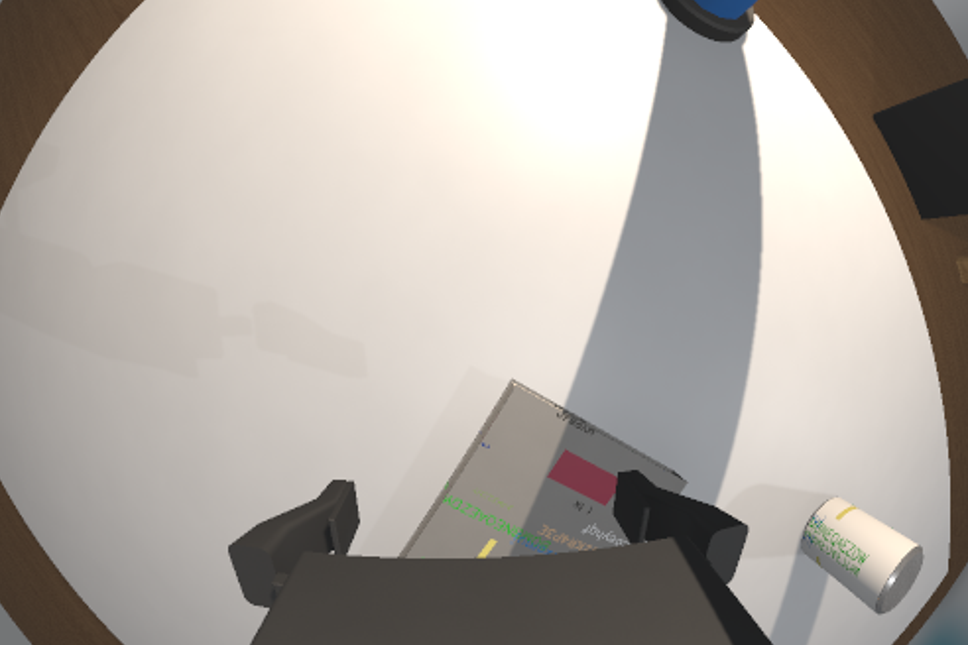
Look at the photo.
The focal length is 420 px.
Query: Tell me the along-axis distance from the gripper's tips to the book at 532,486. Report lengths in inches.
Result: 3.3 inches more.
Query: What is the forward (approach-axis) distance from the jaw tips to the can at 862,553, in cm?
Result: About 2.2 centimetres, forward only.
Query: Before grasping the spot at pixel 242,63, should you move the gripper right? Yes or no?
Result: No
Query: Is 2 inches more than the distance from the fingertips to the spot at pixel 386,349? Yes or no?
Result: No
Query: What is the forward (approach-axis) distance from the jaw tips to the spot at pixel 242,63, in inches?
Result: About 4.7 inches along the axis.
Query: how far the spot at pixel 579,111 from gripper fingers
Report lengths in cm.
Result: 24.6 centimetres away.
